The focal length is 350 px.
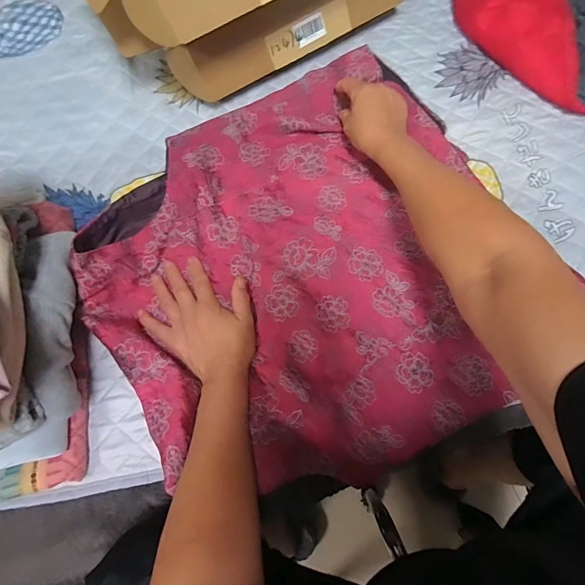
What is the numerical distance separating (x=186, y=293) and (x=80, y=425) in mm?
198

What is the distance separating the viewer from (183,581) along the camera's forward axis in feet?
0.94

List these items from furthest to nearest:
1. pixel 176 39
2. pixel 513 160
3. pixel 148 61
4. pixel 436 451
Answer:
pixel 436 451, pixel 148 61, pixel 513 160, pixel 176 39

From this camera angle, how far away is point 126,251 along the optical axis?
45.8 centimetres

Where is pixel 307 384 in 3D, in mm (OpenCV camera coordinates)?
(19, 110, 426)

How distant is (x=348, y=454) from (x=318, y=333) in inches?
5.68

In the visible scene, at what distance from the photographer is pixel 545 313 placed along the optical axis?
240 millimetres

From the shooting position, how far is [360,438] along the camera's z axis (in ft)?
1.38

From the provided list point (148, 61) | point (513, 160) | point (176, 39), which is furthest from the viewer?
point (148, 61)

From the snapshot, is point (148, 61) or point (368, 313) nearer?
point (368, 313)

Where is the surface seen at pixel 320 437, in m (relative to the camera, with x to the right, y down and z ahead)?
(0.034, 0.168, 0.416)

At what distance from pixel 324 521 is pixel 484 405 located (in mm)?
528

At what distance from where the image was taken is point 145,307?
486mm

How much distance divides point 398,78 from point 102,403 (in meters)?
0.63

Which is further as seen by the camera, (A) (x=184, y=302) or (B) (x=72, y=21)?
(B) (x=72, y=21)

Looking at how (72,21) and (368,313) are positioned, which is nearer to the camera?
(368,313)

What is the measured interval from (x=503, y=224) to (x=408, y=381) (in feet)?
0.70

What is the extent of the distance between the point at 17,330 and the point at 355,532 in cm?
79.0

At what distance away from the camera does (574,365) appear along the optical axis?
217 millimetres

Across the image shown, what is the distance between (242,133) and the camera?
20.41 inches

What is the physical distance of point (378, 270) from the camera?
452mm

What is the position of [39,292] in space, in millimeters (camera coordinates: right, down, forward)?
(-274, -1, 395)

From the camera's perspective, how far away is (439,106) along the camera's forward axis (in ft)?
1.73
